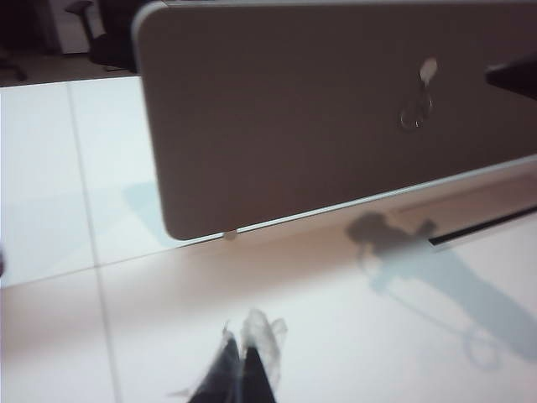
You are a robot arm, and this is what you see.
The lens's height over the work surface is forty-four centimetres.
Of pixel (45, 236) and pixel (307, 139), pixel (45, 236) is lower.
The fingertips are thirty-five centimetres off the work surface.
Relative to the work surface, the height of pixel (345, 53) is twenty-nine centimetres.
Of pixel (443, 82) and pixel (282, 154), pixel (443, 82) is higher.
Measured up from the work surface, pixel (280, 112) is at twenty-two centimetres.
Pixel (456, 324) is zero centimetres above the work surface.
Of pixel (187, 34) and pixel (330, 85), pixel (187, 34) is higher.
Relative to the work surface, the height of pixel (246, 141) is nineteen centimetres.
